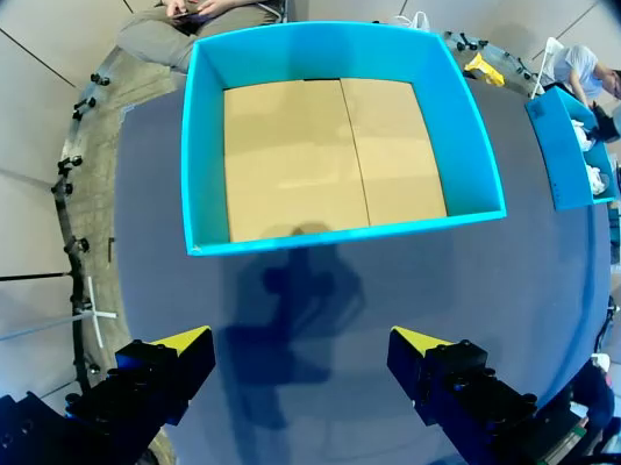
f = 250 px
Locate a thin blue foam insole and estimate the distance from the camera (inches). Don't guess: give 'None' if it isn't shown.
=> None
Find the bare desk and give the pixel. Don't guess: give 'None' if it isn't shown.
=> [316, 349]
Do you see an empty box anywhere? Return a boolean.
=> True
